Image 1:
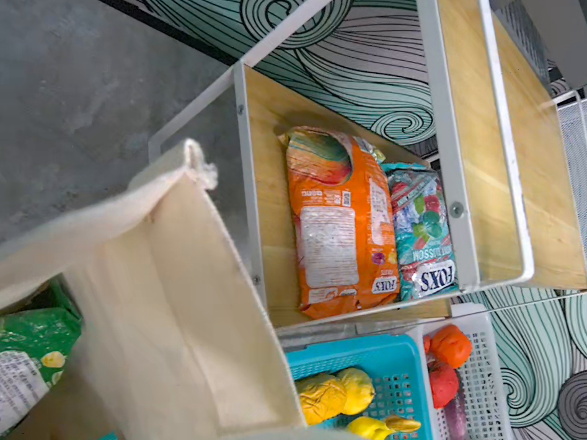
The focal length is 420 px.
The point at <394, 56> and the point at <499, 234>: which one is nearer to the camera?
point at <499, 234>
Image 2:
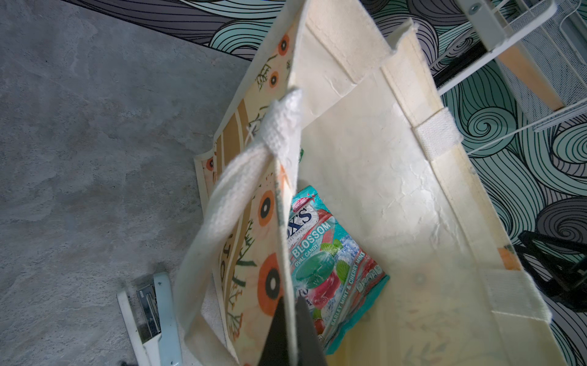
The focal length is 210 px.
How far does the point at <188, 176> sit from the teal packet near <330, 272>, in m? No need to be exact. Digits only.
0.26
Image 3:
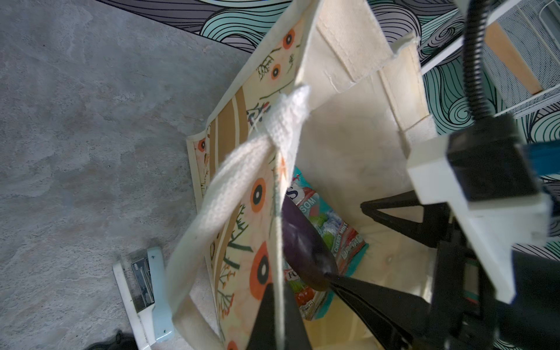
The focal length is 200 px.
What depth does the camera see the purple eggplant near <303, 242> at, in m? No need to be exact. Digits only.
0.22
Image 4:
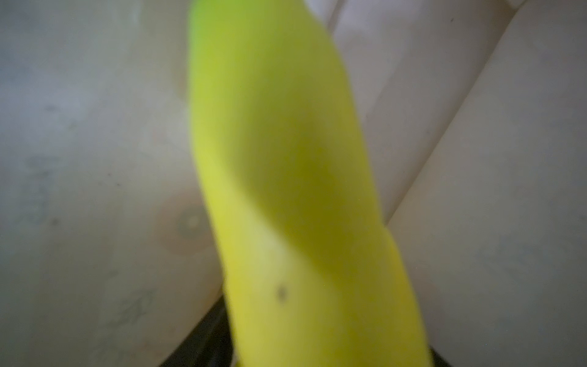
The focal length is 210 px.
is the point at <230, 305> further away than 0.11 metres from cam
No
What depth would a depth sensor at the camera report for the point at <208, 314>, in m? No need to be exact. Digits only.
0.07
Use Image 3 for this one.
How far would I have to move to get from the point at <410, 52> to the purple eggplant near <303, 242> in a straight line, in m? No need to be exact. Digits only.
0.20
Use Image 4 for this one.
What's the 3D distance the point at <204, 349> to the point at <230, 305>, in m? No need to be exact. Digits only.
0.02
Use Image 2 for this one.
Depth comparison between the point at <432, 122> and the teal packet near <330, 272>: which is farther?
teal packet near <330, 272>
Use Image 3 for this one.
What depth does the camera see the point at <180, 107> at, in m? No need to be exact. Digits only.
0.37
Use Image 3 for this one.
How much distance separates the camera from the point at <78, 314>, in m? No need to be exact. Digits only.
0.22
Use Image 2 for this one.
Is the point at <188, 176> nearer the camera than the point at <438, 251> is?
No
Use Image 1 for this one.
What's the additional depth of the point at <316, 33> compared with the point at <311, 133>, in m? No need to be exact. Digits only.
0.24
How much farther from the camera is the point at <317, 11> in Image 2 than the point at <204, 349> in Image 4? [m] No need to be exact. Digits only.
0.06
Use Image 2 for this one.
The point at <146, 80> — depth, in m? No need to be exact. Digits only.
0.36
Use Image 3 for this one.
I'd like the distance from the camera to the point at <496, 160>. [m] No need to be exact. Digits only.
0.09
